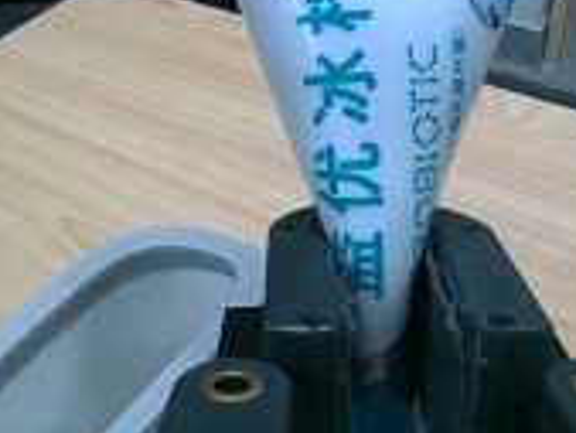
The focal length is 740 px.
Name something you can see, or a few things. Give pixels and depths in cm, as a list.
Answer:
- white toothpaste tube (390, 18): 7.8 cm

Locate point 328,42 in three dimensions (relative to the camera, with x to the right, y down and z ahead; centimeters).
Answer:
(0.4, -1.9, 8.0)

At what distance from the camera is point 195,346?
13.2 cm

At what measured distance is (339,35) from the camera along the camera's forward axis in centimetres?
7.9

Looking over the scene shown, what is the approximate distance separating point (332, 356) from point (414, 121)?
0.028m

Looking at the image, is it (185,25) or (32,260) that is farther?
(185,25)

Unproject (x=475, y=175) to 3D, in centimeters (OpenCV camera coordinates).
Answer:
(8.4, -1.8, 33.1)

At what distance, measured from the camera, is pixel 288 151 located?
0.354 m

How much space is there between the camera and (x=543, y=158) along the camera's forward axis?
0.334 m

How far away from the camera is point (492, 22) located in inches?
3.19

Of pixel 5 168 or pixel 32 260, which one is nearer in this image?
pixel 32 260

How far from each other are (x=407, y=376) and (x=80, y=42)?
399mm

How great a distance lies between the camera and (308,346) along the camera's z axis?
2.99 inches

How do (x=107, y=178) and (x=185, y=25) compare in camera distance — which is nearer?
(x=107, y=178)

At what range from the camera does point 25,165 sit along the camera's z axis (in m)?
0.367

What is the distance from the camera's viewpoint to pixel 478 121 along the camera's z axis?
0.357 metres

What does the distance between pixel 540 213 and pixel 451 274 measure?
0.239 meters
